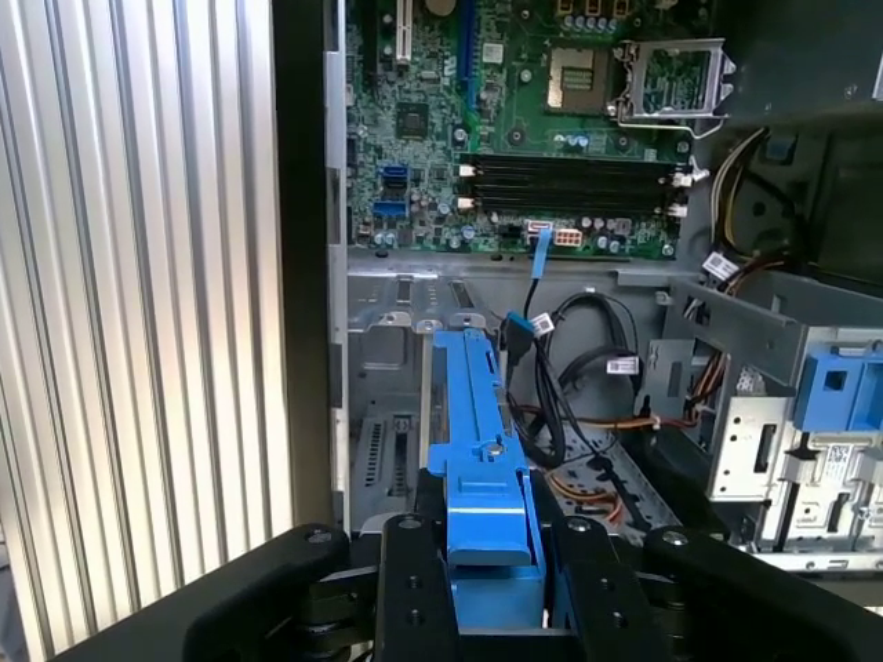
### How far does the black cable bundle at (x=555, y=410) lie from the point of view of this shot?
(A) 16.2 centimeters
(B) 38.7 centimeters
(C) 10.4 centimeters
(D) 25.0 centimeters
B

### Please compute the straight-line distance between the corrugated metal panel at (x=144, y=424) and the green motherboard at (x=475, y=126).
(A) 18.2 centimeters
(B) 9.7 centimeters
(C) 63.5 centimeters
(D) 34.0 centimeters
D

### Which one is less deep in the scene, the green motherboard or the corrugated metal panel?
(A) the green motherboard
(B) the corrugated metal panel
A

